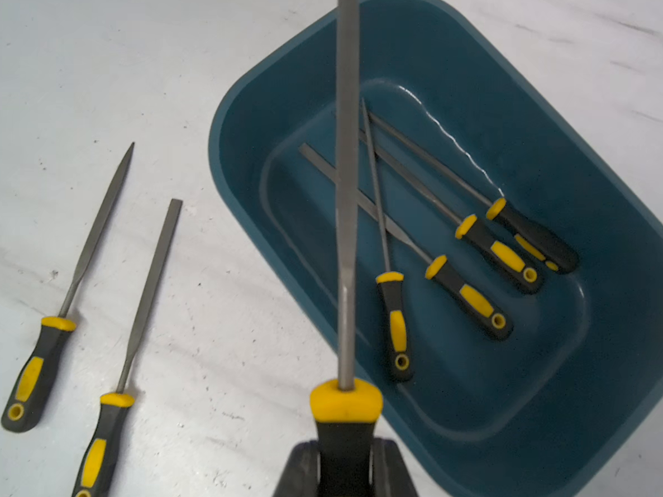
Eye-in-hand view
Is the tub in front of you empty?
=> No, it isn't.
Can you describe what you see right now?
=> I'm holding a file with a black and yellow handle over a blue tub with four similar tools in it, and two more lie on the pale surface to the left.
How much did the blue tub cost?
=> I can't tell its price from the picture.
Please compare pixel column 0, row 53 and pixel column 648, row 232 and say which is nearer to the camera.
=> That would be pixel column 648, row 232.
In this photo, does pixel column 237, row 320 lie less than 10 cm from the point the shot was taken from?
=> Nope
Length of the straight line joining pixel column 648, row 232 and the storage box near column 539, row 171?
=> Just about 6.5 cm.
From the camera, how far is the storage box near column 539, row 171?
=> Approximately 22.8 cm.
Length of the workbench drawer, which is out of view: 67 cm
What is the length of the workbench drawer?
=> 67 cm
